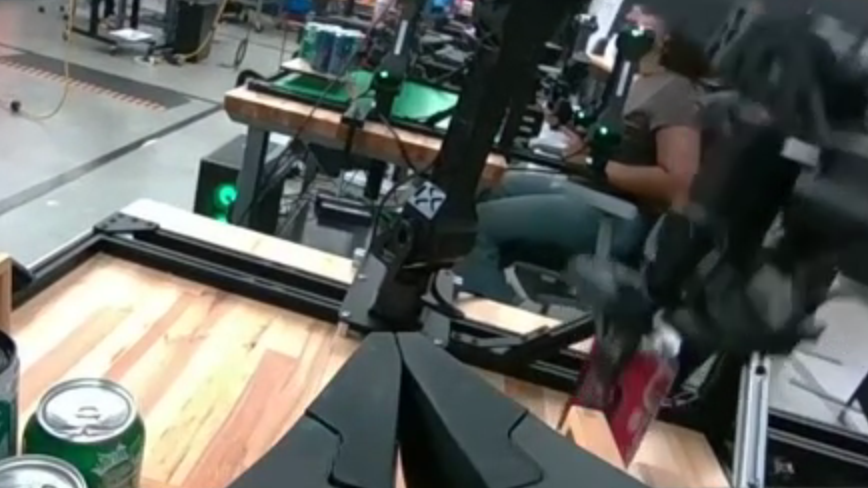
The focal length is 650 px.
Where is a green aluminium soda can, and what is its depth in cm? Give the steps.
Location: (85, 429)
Endpoints: (40, 399), (141, 460)
Size in pixels = sqrt((141 - 40)^2 + (460 - 399)^2) = 118 px
True size ≈ 6.4 cm
Distance = focal length * true size / size in pixels = 650 * 6.4 / 118 = 35.3 cm
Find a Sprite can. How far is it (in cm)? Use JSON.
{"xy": [27, 475], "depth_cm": 30.9}
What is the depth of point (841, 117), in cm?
39.7
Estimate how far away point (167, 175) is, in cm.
336.8
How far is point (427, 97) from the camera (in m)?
1.926
